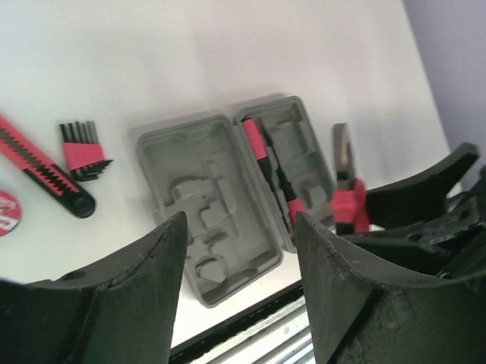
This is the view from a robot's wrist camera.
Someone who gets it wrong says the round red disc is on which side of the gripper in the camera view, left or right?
right

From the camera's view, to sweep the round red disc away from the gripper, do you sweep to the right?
no

